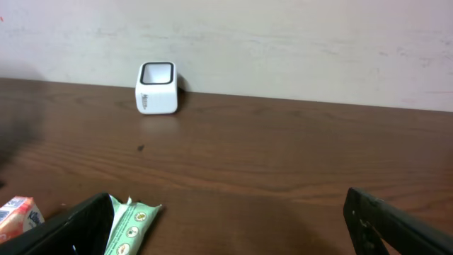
Would the green packet near (x=134, y=216) need a longer hook than the white barcode scanner near (x=156, y=88) to pull it in to the camera?
a: no b: yes
a
Using a camera frame where z increases straight out from the lens, is the z value of the green packet near (x=134, y=216) larger than that of the white barcode scanner near (x=156, y=88)?
a: yes b: no
b
Pushing the white barcode scanner near (x=156, y=88) from its right side in the image, would it travel toward the middle or the edge of the photo?
a: the edge b: the middle
a
